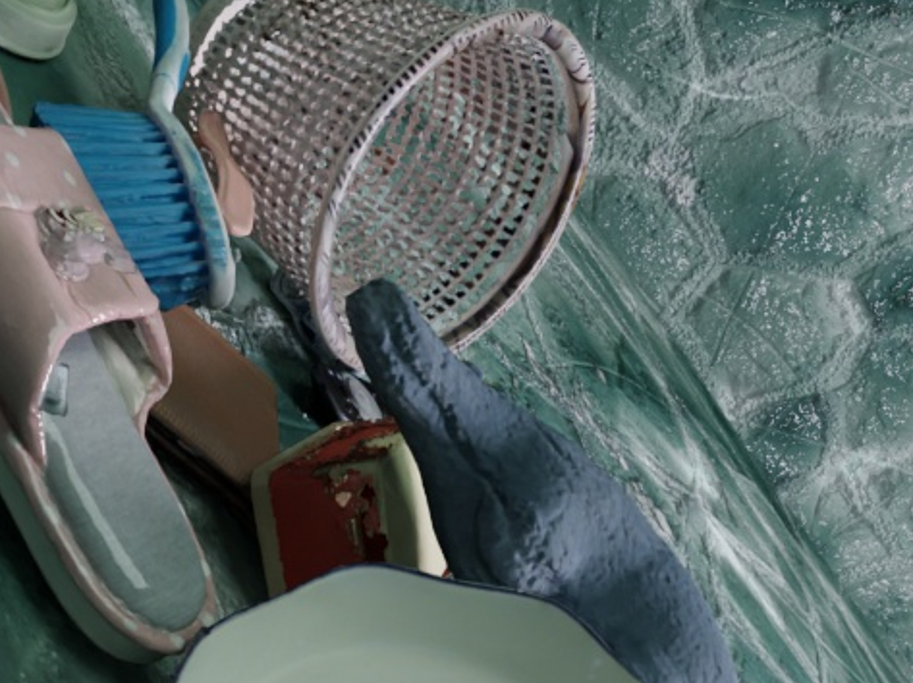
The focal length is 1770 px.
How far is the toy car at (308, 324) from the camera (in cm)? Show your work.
Endpoints: (269, 278), (365, 380)
True size ≈ 8.8 cm
Apparent size = sqrt((365 - 269)^2 + (380 - 278)^2) = 140 px
Distance from the camera = focal length * true size / apparent size = 1770 * 8.8 / 140 = 111.3 cm
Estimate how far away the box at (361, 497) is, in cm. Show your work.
Endpoints: (254, 522), (425, 494)
True size ≈ 8.5 cm
Apparent size = sqrt((425 - 254)^2 + (522 - 494)^2) = 173 px
Distance from the camera = focal length * true size / apparent size = 1770 * 8.5 / 173 = 87.0 cm
